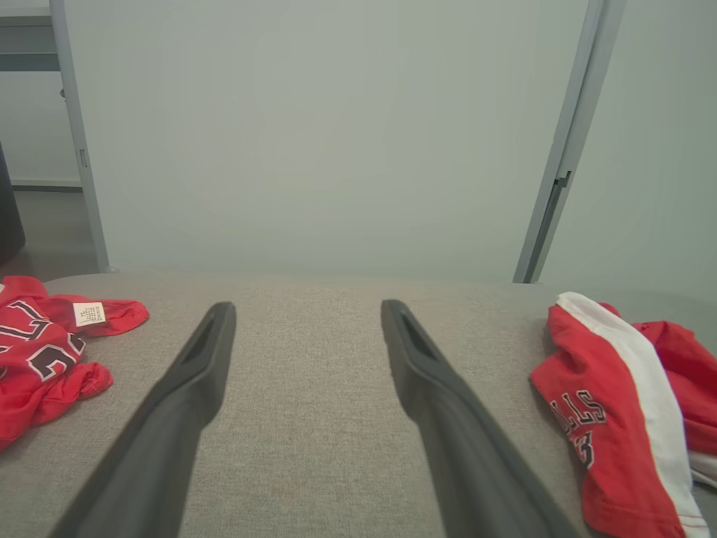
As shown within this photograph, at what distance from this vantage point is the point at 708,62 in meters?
0.774

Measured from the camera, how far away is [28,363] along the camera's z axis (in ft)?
0.781

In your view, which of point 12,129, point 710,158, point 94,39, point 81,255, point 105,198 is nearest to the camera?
point 94,39

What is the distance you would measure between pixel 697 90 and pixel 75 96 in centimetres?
123.9

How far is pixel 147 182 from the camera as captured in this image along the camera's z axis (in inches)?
28.94

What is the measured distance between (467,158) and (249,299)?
573 millimetres

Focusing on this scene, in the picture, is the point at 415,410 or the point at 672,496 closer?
the point at 415,410

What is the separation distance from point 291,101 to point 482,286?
0.495 metres

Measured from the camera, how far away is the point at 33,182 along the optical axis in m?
2.561

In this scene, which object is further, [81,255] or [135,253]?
[81,255]

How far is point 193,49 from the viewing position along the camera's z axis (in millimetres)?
656

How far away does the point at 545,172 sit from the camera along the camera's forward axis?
83.3 cm

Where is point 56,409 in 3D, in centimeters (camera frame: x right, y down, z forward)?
(-22.3, 10.4, 23.8)

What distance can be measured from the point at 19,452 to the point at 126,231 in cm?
66.3

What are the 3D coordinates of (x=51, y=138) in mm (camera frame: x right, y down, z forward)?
(-2285, -988, 2479)

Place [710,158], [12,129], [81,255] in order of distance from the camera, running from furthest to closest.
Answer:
[12,129], [81,255], [710,158]

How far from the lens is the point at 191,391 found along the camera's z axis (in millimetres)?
71

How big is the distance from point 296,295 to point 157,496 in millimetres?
411

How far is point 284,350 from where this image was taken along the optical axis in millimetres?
344

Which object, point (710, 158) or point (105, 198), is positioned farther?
point (710, 158)

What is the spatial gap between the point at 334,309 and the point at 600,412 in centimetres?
26.3

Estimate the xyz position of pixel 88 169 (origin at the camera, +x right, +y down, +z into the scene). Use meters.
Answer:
(-0.562, -0.209, 0.705)

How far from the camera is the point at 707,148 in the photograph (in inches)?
33.33
